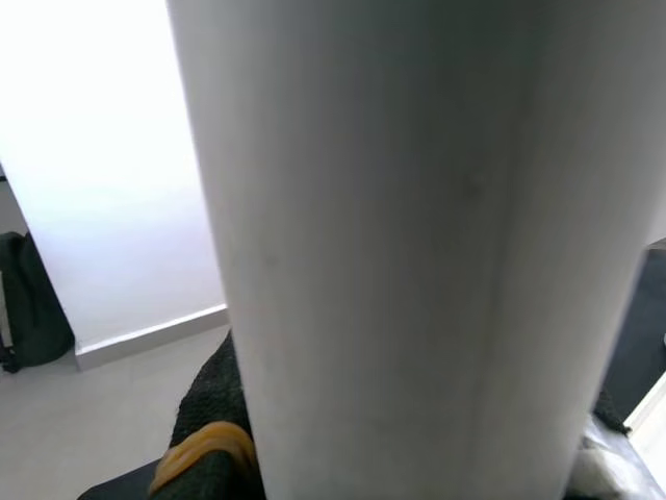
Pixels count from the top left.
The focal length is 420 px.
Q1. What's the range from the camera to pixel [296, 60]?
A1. Roughly 65 millimeters from the viewpoint.

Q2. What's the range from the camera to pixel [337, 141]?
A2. Roughly 65 millimeters from the viewpoint.

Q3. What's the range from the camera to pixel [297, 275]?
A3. Roughly 64 millimeters from the viewpoint.

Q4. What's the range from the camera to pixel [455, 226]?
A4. Roughly 58 millimeters from the viewpoint.

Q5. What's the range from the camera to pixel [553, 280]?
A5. Roughly 60 millimeters from the viewpoint.

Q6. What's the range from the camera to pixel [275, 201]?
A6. Roughly 66 millimeters from the viewpoint.

